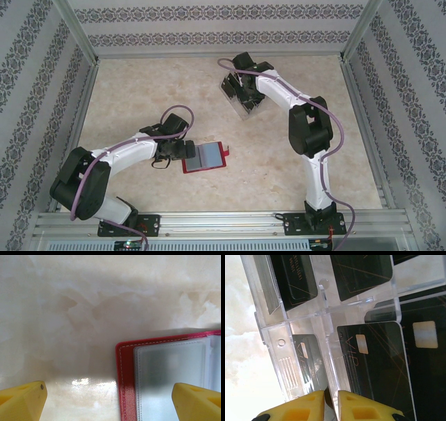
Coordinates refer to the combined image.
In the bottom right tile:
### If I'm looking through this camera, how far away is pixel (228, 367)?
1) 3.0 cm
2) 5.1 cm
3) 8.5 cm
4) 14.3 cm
4) 14.3 cm

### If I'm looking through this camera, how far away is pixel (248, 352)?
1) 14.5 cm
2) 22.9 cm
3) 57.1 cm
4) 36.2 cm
1) 14.5 cm

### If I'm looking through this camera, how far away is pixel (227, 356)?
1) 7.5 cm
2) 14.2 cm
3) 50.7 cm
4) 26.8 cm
2) 14.2 cm

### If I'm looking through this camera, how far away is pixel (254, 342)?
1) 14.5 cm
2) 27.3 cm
1) 14.5 cm

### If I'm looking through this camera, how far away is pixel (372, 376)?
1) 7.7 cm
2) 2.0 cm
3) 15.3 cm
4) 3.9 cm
1) 7.7 cm

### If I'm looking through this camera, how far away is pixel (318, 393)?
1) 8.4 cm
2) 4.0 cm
1) 8.4 cm

